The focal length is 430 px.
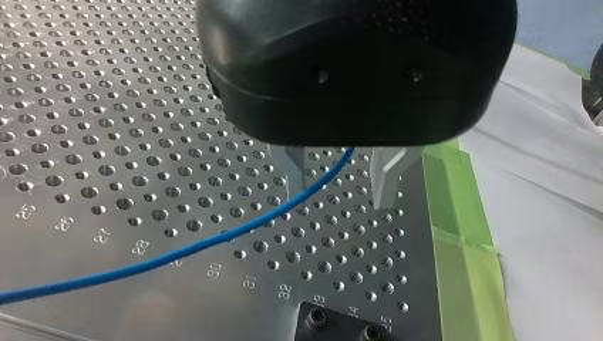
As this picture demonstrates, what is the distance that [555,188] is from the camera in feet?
1.40

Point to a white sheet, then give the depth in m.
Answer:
(541,176), 0.434 m

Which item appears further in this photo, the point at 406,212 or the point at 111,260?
the point at 406,212

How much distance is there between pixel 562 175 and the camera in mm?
455

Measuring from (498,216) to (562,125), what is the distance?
30.8 cm

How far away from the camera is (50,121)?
0.27 m

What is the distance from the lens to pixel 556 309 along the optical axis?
0.980ft

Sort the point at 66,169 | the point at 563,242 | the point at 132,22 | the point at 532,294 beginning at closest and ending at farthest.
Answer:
1. the point at 66,169
2. the point at 532,294
3. the point at 563,242
4. the point at 132,22

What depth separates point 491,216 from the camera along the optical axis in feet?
1.15

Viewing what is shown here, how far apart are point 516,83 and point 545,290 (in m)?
0.41

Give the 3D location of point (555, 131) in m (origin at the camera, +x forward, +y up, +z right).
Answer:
(0.550, 0.067, 0.315)

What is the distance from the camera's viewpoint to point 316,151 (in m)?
0.34

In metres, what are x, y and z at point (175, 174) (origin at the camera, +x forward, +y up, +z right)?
(0.273, 0.006, -0.082)

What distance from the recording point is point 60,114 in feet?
0.91

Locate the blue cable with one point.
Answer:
[214, 237]

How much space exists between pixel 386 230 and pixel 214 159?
0.416 feet

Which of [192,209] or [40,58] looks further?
[40,58]

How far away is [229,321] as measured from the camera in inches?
8.40
